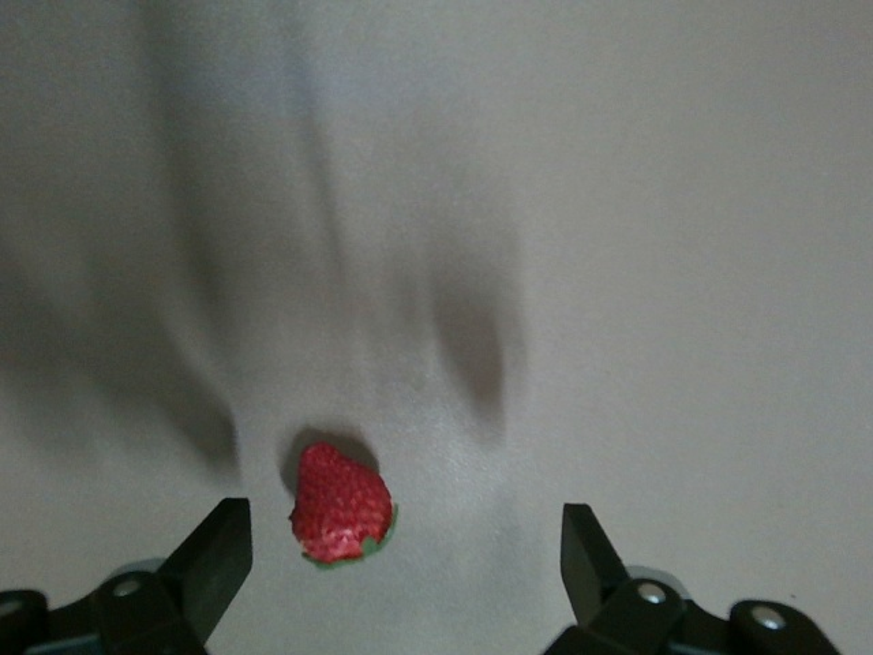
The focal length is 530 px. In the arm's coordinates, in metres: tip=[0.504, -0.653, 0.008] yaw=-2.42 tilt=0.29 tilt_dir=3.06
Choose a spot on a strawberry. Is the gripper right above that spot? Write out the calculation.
Strawberry: at (344, 512)
Where the gripper would land: (400, 501)
Gap right in the picture ≈ -0.019 m
Gap up in the picture ≈ 0.014 m (measured in the arm's xy plane; from this camera angle, the point appears below the landing spot)
Picture right, in the arm's axes = (cos(yaw), sin(yaw)) = (cos(-2.42), sin(-2.42)) = (-0.751, -0.661)
Picture up, in the arm's axes = (-sin(yaw), cos(yaw)) = (0.661, -0.751)
Move = gap right × picture right + gap up × picture up = -0.019 × (-0.751, -0.661) + 0.014 × (0.661, -0.751) = (0.024, 0.002) m
Goal = tip + move = (0.504, -0.653) + (0.024, 0.002) = (0.528, -0.651) m
Distance to move = √(0.024² + 0.002²) = 0.024 m
Lined up (within 0.02 m)? 0.024 ≥ 0.02, so no
